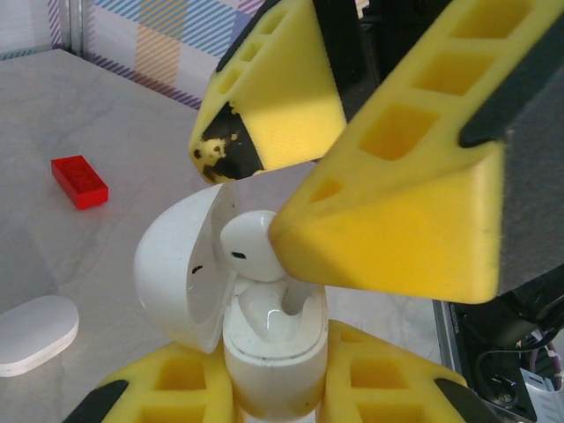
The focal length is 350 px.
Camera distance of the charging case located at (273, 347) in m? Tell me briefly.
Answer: Around 0.059 metres.
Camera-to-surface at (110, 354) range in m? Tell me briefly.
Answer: About 0.262 metres.
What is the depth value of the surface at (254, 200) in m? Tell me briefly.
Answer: 0.469 metres.
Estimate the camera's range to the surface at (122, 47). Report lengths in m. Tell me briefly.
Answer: Somewhere near 0.667 metres.
